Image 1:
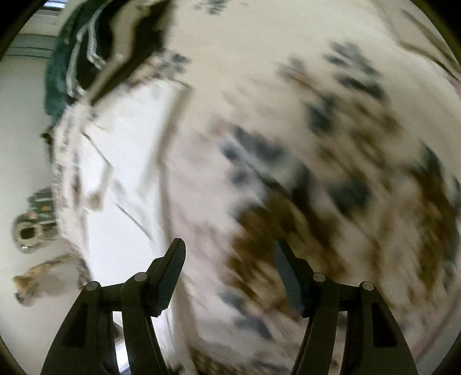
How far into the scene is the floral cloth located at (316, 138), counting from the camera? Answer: I'd say 16.4 cm.
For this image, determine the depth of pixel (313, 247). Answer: It's about 17.7 cm away.
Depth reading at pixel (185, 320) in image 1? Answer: About 27.6 cm from the camera.
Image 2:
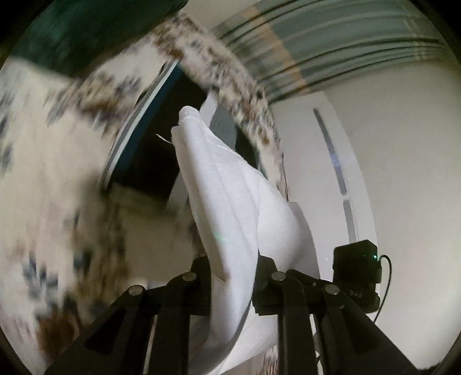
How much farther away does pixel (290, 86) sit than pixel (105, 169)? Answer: 108.1 cm more distance.
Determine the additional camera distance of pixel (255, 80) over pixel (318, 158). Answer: It's 20.3 cm farther away.
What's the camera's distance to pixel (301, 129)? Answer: Somewhere near 118.2 cm.
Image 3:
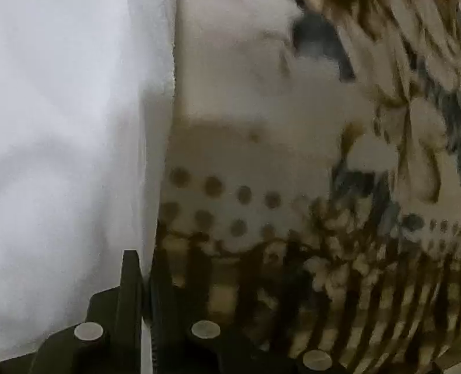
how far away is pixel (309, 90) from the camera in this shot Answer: It's roughly 24.0 cm from the lens.
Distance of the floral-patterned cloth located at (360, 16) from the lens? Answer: Its depth is about 27.3 cm.
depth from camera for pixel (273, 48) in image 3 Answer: Around 22.8 cm.
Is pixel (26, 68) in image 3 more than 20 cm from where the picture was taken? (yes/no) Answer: no
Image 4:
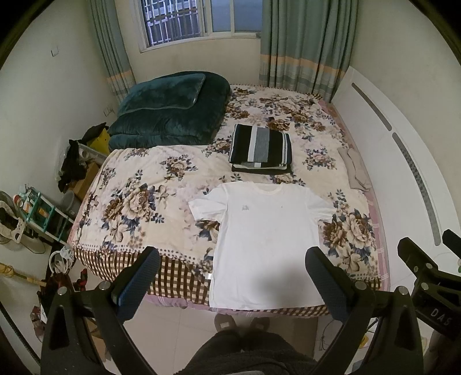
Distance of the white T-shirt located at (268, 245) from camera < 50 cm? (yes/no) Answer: no
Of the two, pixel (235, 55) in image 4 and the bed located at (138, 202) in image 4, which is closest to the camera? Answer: The bed located at (138, 202) in image 4 is the nearer one.
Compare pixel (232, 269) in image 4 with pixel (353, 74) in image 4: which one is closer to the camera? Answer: That's pixel (232, 269) in image 4.
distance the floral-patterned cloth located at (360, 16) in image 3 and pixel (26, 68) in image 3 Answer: Looks like 26.7 cm.
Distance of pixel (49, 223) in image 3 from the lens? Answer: Pixel (49, 223) in image 3 sits about 15.9 cm away.
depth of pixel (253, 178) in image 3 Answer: About 21.9 cm from the camera.
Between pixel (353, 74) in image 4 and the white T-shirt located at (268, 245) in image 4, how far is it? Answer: Around 173.6 cm, point to point.
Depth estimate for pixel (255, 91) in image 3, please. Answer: Looks like 22.0 cm.
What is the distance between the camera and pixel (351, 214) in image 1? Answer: 15.6 cm.
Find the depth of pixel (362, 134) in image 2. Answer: That's 93.1 cm.
